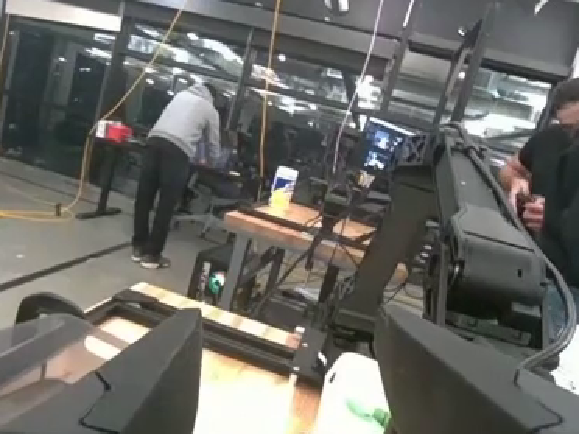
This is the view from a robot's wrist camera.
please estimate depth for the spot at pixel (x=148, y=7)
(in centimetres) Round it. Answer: Relative to the camera, the spot at pixel (x=148, y=7) sits at a depth of 451 cm.
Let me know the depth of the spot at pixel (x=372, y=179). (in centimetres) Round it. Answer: The z-distance from the camera to the spot at pixel (x=372, y=179) is 309 cm.
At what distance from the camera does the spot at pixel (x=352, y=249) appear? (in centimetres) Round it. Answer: The distance from the camera to the spot at pixel (x=352, y=249) is 192 cm.
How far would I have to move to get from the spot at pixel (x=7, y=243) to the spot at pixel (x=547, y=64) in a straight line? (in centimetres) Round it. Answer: As the crow flies, the spot at pixel (x=7, y=243) to the spot at pixel (x=547, y=64) is 422 cm.
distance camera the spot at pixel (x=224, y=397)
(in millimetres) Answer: The spot at pixel (x=224, y=397) lies at roughly 663 mm from the camera.
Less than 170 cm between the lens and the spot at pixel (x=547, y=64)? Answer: no
